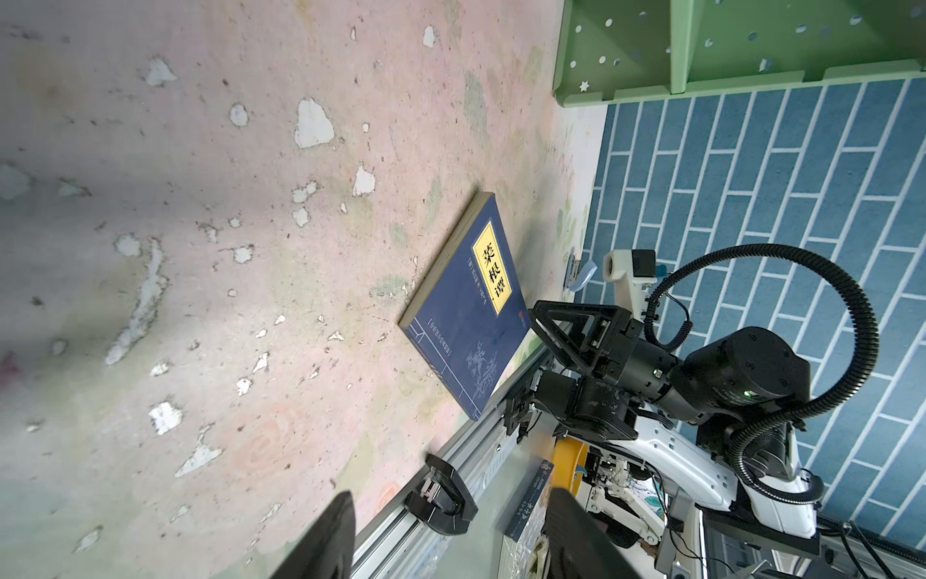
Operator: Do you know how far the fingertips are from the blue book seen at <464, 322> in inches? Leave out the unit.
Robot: 7.8
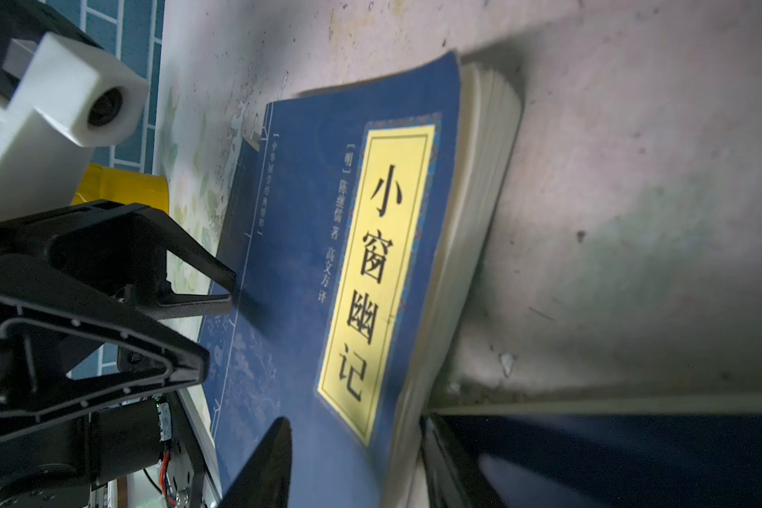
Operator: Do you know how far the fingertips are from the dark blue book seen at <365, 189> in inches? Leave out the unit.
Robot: 2.8
